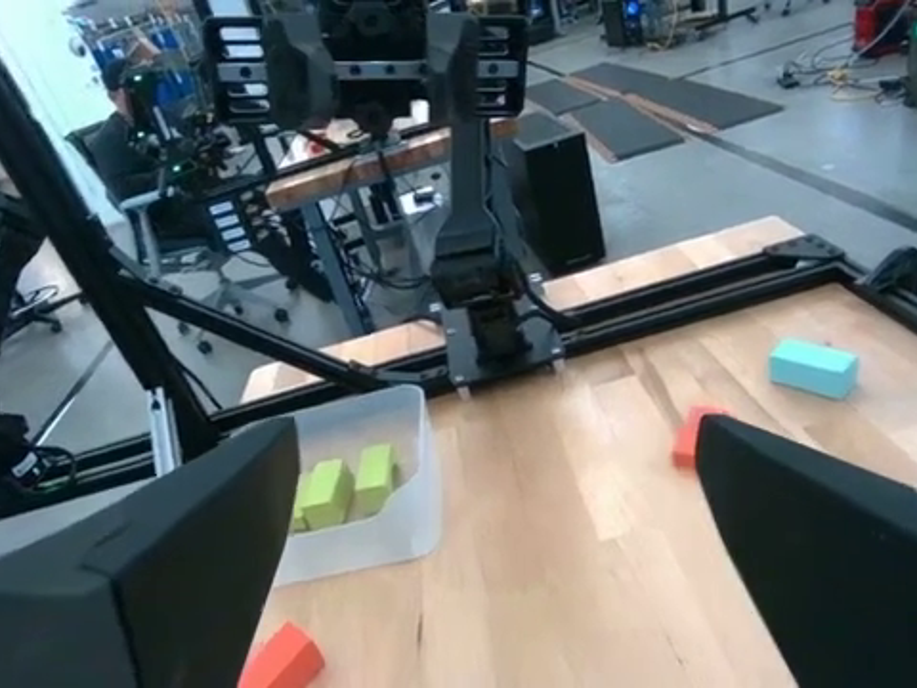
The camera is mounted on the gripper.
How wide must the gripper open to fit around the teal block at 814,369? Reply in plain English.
I'd say 4.1cm.
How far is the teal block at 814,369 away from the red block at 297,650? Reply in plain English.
About 46.5cm apart.
